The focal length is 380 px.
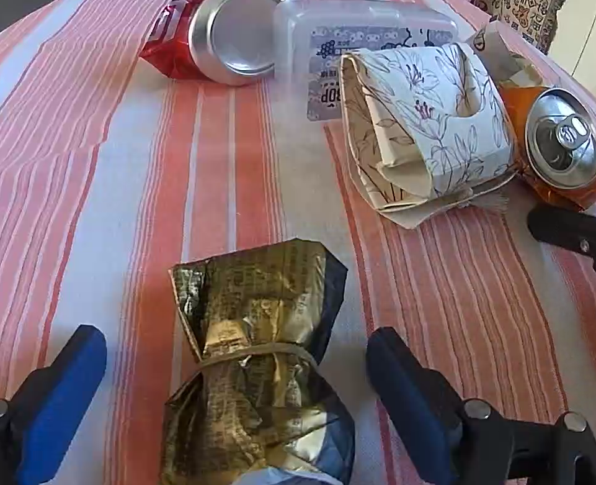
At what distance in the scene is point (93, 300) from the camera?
0.118m

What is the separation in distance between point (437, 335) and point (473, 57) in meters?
0.128

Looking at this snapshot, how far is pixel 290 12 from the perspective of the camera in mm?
143

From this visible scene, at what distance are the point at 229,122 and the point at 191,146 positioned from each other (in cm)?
2.5

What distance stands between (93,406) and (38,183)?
10.7 centimetres

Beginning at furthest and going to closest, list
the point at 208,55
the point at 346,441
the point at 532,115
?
the point at 208,55
the point at 532,115
the point at 346,441

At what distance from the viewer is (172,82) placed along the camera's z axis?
7.76 inches

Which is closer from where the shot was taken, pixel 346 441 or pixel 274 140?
pixel 346 441

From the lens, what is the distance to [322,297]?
4.11 inches

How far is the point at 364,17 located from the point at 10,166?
18.5cm

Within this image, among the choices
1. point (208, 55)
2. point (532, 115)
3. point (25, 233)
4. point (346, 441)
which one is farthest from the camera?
point (208, 55)

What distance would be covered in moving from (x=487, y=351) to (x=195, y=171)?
0.459ft

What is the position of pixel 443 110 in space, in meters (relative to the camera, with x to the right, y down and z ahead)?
(0.060, -0.050, 0.138)

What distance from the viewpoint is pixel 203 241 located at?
13.8 centimetres

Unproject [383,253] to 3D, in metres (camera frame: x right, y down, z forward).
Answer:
(0.033, 0.004, 0.145)

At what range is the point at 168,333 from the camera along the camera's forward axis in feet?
0.382

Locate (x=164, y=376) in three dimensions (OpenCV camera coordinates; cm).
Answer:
(-4.0, 4.3, 10.9)

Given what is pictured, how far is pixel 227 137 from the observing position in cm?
17.4

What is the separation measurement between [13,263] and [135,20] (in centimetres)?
22.8

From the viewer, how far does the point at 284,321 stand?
97mm

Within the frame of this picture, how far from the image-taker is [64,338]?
0.356 feet

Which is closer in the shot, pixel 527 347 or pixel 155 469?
pixel 155 469

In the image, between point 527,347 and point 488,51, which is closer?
point 527,347
